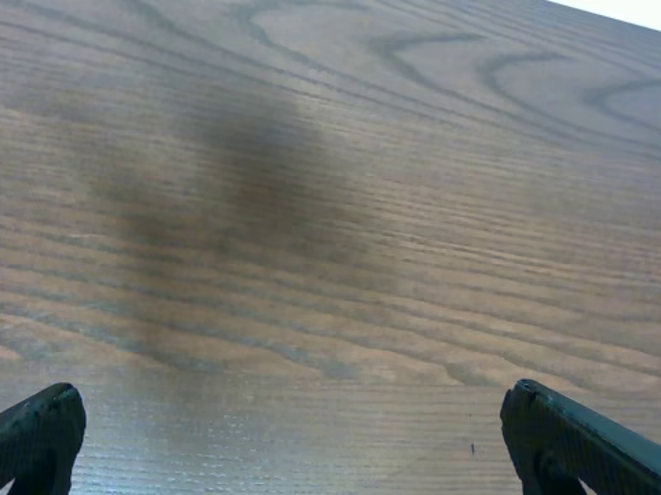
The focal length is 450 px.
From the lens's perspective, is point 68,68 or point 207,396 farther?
point 68,68

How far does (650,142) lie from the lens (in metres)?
0.412

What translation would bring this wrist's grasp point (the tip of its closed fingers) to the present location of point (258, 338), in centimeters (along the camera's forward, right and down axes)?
(15.9, -3.3, 1.9)

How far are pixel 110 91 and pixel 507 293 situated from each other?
0.294m

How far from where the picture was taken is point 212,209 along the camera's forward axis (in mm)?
269

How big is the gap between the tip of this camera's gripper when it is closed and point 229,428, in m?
0.160

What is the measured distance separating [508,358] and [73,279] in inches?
10.65

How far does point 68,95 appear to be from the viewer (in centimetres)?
26.2

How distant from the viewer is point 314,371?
259mm

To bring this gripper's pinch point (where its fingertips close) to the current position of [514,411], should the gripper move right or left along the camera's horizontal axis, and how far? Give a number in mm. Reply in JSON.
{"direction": "right", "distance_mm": 46}

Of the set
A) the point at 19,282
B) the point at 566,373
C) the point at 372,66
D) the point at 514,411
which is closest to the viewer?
the point at 514,411

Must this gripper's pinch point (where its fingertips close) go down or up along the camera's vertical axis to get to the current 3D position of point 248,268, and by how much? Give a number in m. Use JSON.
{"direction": "up", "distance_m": 0.021}

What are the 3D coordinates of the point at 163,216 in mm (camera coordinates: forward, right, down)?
(258, -99, -18)

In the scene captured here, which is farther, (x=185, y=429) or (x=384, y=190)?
(x=384, y=190)

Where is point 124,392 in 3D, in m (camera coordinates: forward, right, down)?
(0.224, -0.107, 0.076)

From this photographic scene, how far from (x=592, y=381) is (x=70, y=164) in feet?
1.195

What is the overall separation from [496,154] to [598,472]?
1.027 ft

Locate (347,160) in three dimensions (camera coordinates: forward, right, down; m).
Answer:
(0.310, 0.011, -0.060)

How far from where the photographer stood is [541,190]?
0.356 meters

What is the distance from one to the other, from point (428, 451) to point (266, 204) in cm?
17.7

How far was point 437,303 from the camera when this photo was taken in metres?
0.297

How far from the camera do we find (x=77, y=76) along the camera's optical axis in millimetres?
268

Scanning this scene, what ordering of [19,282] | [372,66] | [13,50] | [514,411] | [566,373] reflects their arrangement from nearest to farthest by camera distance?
[514,411] < [19,282] < [13,50] < [566,373] < [372,66]

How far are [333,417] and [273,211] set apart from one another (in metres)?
0.128

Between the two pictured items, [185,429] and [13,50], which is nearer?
[185,429]

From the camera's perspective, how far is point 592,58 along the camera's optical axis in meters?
0.425

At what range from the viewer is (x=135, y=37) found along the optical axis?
0.947 feet
